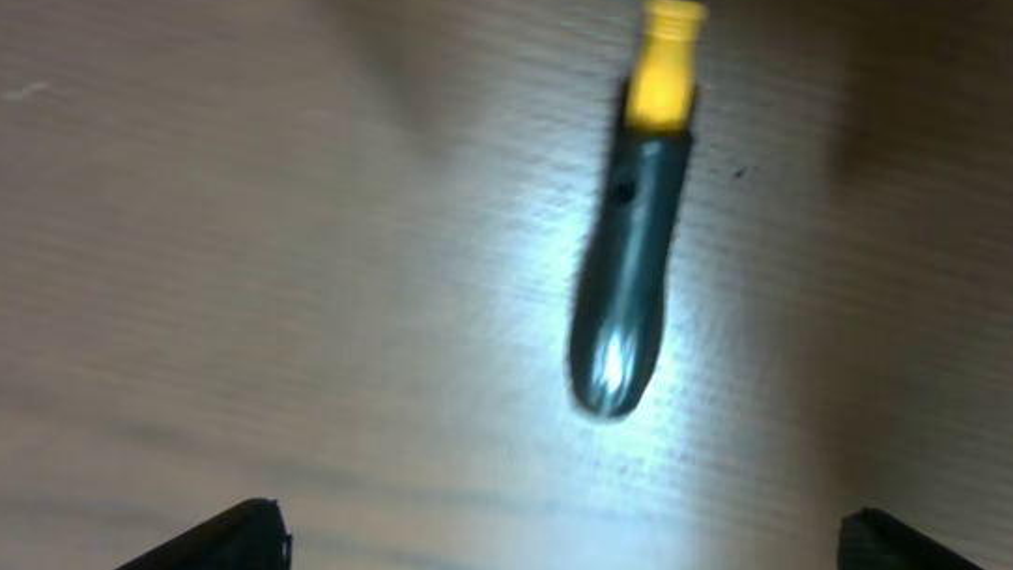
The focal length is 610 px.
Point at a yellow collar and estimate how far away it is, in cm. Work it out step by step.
Position in the image: (664, 81)
Edge pixels: (638, 60), (692, 69)
Size in the image = √((692 − 638)² + (69 − 60)²) = 55 px
Physical size ≈ 1.1 cm
Depth = focal length × physical size ÷ size in the image = 610 × 1.1 ÷ 55 = 12.2 cm
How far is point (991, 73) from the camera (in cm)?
12.2
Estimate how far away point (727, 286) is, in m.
0.15
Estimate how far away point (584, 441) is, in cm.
18.8
